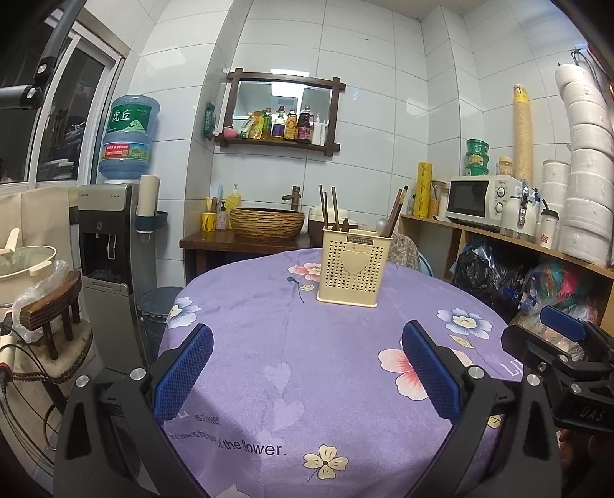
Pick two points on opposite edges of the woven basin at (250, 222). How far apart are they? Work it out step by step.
Physical size ~ 13.7 cm
Edge pixels: (265, 238), (267, 208)
Size in pixels = sqrt((267 - 265)**2 + (238 - 208)**2) = 30 px
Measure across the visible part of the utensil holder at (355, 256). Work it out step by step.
Physical size ~ 12.9 cm
Edge pixels: (321, 264), (383, 270)
Size in pixels = sqrt((383 - 321)**2 + (270 - 264)**2) = 62 px
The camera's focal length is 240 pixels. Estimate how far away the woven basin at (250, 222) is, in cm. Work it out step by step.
Depth = focal length * physical size / size in pixels = 240 * 13.7 / 30 = 109.6 cm
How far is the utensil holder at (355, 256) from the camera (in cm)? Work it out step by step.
Depth = focal length * physical size / size in pixels = 240 * 12.9 / 62 = 49.9 cm
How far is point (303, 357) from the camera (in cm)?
30.6
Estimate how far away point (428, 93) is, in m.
1.342
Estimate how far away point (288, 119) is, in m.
1.239
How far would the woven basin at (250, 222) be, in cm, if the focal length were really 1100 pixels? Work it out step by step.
Depth = focal length * physical size / size in pixels = 1100 * 13.7 / 30 = 502.3 cm
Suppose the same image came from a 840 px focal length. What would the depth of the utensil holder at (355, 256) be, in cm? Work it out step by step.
Depth = focal length * physical size / size in pixels = 840 * 12.9 / 62 = 174.8 cm
